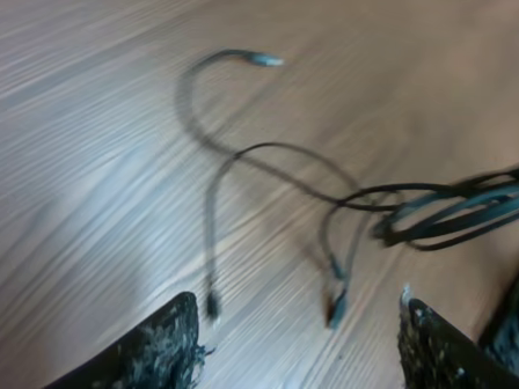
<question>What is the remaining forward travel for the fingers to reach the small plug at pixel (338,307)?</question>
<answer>0.263 m.</answer>
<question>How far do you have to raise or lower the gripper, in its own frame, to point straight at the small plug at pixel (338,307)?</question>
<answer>Down by 0.258 m.</answer>
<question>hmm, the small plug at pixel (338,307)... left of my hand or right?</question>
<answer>Right.</answer>
